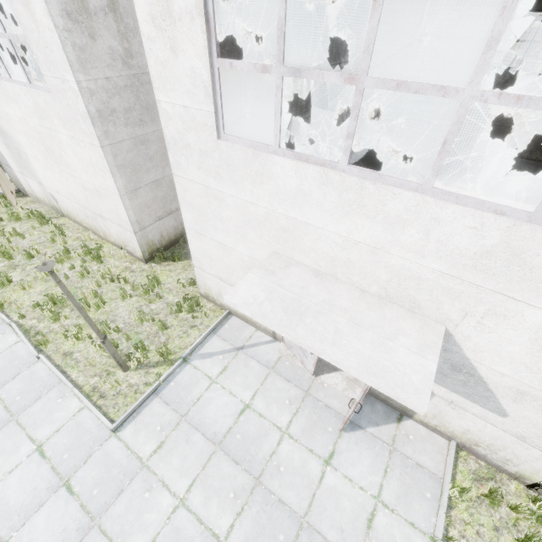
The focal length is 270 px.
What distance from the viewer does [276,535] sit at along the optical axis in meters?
4.63

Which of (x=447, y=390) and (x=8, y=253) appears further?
(x=8, y=253)

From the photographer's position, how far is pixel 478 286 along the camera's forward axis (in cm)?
358

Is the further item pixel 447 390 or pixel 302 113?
pixel 302 113

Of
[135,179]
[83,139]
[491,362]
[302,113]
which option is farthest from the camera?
[302,113]

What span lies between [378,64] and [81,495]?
18451mm

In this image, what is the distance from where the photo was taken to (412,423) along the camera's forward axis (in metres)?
5.99

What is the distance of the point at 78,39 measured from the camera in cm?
566

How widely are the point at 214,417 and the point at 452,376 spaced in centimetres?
477

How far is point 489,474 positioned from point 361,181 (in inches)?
248

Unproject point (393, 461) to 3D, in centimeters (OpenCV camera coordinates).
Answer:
(246, 384, 545)

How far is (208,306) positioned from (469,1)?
18057 millimetres

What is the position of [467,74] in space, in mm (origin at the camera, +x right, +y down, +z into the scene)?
(10072, -10115, 13922)

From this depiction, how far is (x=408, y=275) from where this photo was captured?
406cm

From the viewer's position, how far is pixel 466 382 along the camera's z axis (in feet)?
15.1

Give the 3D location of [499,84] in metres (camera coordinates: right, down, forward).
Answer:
(11.37, -9.30, 13.50)

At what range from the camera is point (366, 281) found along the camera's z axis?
4.57m

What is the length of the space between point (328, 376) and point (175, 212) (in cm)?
739

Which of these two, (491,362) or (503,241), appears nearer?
(503,241)

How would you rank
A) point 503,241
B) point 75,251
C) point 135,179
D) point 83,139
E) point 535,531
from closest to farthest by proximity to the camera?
point 503,241, point 535,531, point 83,139, point 135,179, point 75,251

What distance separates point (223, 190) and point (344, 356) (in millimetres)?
3671

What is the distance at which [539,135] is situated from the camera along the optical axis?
13742 millimetres

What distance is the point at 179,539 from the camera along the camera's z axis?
457 cm
